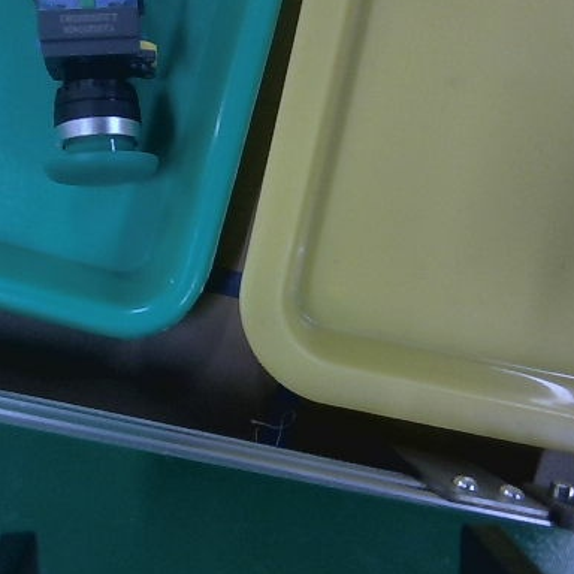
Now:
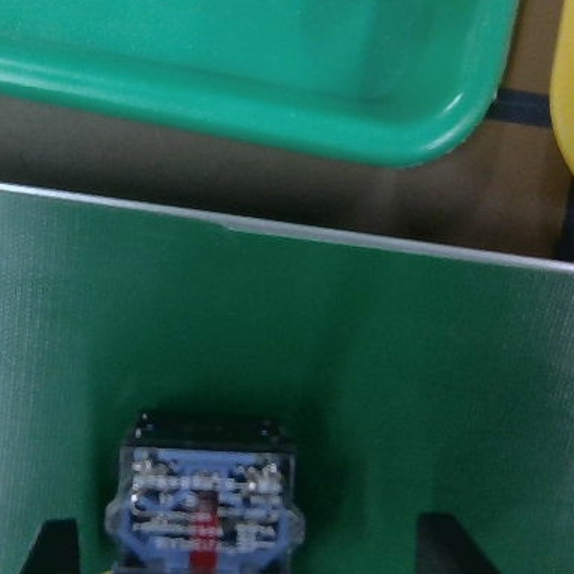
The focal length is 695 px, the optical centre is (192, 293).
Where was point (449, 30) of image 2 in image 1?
[176, 230]
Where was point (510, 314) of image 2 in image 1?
[149, 487]
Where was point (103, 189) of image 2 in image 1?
out of view
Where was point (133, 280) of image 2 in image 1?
out of view
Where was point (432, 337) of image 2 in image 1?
[89, 500]
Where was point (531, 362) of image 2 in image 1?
[164, 524]
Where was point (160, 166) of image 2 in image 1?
out of view
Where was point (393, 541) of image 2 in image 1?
out of view
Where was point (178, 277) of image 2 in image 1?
out of view
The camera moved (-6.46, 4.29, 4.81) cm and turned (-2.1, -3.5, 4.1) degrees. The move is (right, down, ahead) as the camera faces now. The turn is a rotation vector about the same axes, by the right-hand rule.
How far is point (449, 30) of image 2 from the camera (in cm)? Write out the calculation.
In image 1: (176, 230)
Lens distortion: small
Corrected for the turn = (176, 230) rotated by (2.1, 3.5, -4.1) degrees = (213, 204)
Parallax in x = 213 - 449 = -236 px
Pixels from centre = 213 - 192 = 21 px
Depth = (focal length · move right - pixels from centre · move ahead) / parallax = (695 · (-6.46) - 21 · 4.81) / (-236) = (-4489.7 - 101.01) / (-236) = -4590.71 / (-236) = 19.5 cm
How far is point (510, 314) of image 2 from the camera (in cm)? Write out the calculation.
In image 1: (149, 487)
Lens distortion: small
Corrected for the turn = (149, 487) rotated by (2.1, 3.5, -4.1) degrees = (205, 461)
Parallax in x = 205 - 510 = -305 px
Pixels from centre = 205 - 192 = 13 px
Depth = (focal length · move right - pixels from centre · move ahead) / parallax = (695 · (-6.46) - 13 · 4.81) / (-305) = (-4489.7 - 62.53) / (-305) = -4552.23 / (-305) = 14.9 cm
